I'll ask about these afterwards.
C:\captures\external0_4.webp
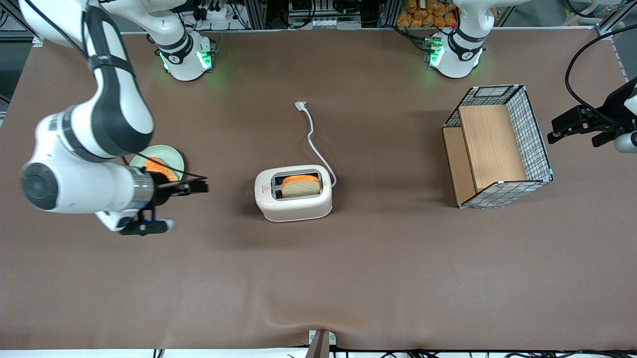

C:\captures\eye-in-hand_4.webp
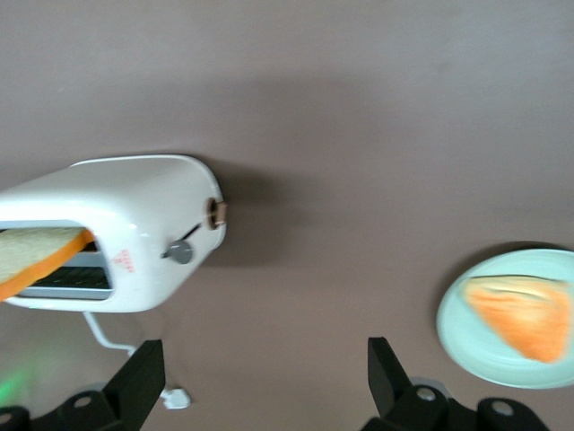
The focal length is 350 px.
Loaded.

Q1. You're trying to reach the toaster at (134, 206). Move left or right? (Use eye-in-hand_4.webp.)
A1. Left

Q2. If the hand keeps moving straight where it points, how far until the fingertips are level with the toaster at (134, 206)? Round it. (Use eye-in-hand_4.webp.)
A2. About 16 centimetres

